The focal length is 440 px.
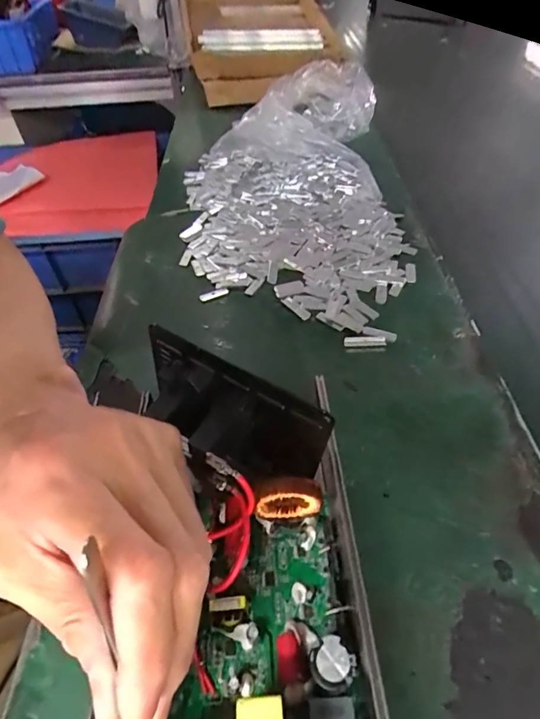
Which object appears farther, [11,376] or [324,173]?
[324,173]

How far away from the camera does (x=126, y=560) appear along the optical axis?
0.12 metres

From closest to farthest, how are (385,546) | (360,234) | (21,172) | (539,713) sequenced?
(539,713), (385,546), (360,234), (21,172)

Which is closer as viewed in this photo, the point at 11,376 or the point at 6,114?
the point at 11,376

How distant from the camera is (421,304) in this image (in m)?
0.35

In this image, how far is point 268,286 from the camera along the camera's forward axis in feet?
1.25

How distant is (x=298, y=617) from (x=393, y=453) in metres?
0.11

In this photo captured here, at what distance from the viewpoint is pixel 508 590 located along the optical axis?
0.702ft

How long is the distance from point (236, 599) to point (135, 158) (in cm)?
89.2

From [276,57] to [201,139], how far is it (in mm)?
266

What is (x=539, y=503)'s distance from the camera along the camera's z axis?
0.24m

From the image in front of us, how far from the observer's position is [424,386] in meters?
0.30

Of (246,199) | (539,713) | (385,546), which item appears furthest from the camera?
(246,199)

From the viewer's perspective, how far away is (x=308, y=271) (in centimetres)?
39.0

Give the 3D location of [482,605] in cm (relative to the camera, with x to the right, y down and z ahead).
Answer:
(10.2, 11.8, 21.1)

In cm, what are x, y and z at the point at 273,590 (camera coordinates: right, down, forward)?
(0.2, 11.1, 21.3)

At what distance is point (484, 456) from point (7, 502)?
0.25 metres

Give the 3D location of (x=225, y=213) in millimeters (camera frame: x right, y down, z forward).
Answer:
(-45, -149, 448)

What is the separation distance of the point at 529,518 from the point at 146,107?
92.0 cm

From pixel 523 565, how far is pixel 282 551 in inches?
4.74

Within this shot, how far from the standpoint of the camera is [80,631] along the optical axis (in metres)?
0.14

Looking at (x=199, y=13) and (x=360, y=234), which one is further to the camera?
(x=199, y=13)

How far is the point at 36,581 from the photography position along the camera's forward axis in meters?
0.15
